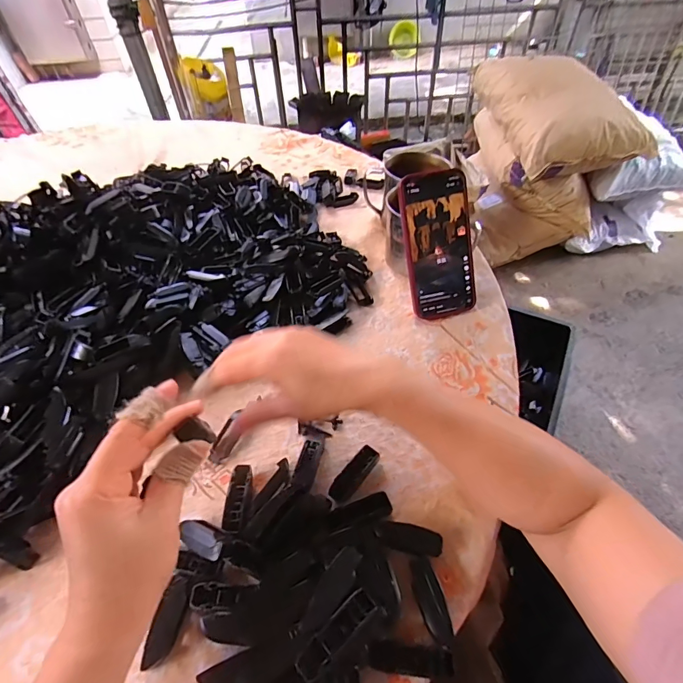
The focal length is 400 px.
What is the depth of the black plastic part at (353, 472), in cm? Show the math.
Opposite edges: (376, 451), (332, 500)
Physical span across the line of sight ≈ 5.8 cm
Span in pixels = sqrt((376 - 332)^2 + (500 - 451)^2) = 66 px
Distance from the camera = focal length * physical span / span in pixels = 400 * 5.8 / 66 = 35.2 cm
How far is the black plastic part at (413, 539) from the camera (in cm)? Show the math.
Opposite edges: (375, 529), (443, 546)
Physical span across the line of sight ≈ 5.5 cm
Span in pixels = sqrt((443 - 375)^2 + (546 - 529)^2) = 70 px
Distance from the camera = focal length * physical span / span in pixels = 400 * 5.5 / 70 = 31.4 cm
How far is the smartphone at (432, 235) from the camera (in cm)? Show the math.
Opposite edges: (429, 171), (448, 316)
Physical span across the line of sight ≈ 16.9 cm
Span in pixels = sqrt((448 - 429)^2 + (316 - 171)^2) = 146 px
Distance from the camera = focal length * physical span / span in pixels = 400 * 16.9 / 146 = 46.3 cm
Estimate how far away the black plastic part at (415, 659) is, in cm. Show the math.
Opposite edges: (367, 654), (453, 664)
Physical span across the line of sight ≈ 5.7 cm
Span in pixels = sqrt((453 - 367)^2 + (664 - 654)^2) = 87 px
Distance from the camera = focal length * physical span / span in pixels = 400 * 5.7 / 87 = 26.2 cm
